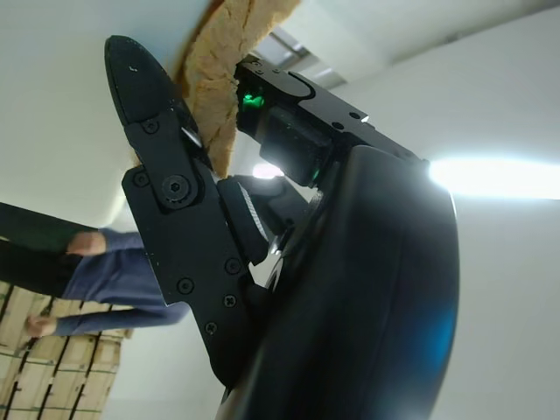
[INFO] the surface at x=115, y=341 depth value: 2.70 m
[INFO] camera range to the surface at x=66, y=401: 2.46 m
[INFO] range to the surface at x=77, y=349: 2.53 m
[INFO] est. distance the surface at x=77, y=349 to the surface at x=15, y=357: 0.49 m
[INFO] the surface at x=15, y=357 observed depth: 2.28 m
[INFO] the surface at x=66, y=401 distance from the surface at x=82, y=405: 0.15 m
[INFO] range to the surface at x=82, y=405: 2.52 m
